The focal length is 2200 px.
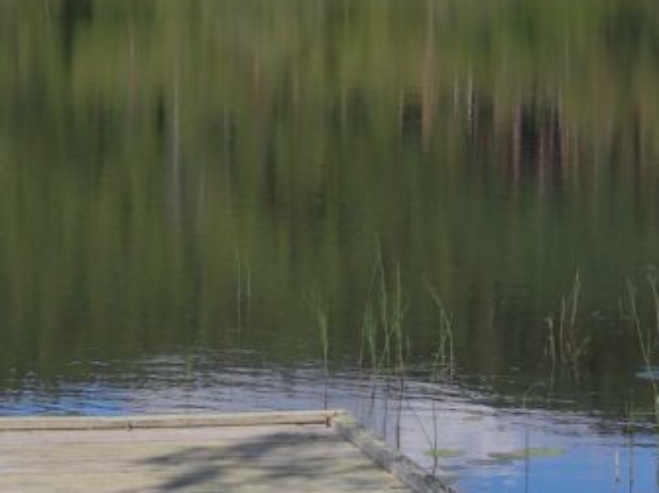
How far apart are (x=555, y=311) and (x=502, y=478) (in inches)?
225

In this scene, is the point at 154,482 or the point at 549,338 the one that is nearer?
the point at 154,482

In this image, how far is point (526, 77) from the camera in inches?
1747

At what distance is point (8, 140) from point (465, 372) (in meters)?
17.6

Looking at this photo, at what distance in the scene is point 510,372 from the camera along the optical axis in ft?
56.8

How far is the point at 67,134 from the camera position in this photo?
1363 inches

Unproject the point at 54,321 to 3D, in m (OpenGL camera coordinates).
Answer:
(-2.44, -0.66, -19.39)

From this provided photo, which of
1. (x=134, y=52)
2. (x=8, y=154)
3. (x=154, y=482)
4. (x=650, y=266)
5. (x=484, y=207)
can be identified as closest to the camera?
(x=154, y=482)

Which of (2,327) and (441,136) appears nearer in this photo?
(2,327)

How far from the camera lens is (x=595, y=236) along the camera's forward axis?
2398cm

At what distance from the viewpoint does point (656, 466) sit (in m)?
14.2

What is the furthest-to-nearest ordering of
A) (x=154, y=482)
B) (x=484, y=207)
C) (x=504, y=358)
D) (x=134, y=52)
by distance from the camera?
(x=134, y=52)
(x=484, y=207)
(x=504, y=358)
(x=154, y=482)

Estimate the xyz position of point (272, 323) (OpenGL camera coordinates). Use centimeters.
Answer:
(-50, -68, -1942)

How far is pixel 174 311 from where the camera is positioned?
20.0m

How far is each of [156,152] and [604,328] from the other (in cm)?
1435

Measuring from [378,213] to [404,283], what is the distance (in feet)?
15.8

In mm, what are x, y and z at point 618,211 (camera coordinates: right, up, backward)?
(3396, 420, -25990)

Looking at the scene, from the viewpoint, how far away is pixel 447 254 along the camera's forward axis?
22805 mm

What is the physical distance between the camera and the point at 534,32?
60104 millimetres

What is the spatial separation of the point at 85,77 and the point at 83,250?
71.1 ft

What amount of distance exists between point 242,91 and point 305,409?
26105 millimetres

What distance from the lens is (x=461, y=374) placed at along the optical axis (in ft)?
56.6
